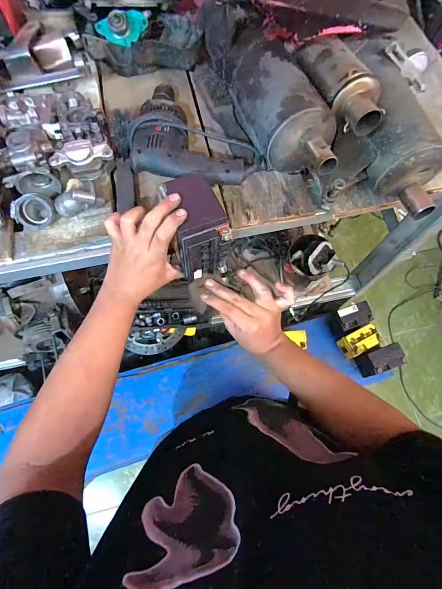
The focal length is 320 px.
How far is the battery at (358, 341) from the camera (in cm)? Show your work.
Edges: (340, 351), (378, 332)
True span ≈ 13.9 cm
Span in the image = √((378 − 340)² + (351 − 332)²) = 42 px
Depth = focal length × true span / span in the image = 320 × 13.9 / 42 = 105.9 cm
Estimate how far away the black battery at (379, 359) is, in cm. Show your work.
Edges: (357, 369), (403, 351)
True span ≈ 15.5 cm
Span in the image = √((403 − 357)² + (369 − 351)²) = 49 px
Depth = focal length × true span / span in the image = 320 × 15.5 / 49 = 101.2 cm
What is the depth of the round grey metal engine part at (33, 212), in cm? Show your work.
Edges: (10, 210), (55, 210)
True span ≈ 7.1 cm
Span in the image = 55 − 10 = 45 px
Depth = focal length × true span / span in the image = 320 × 7.1 / 45 = 50.5 cm
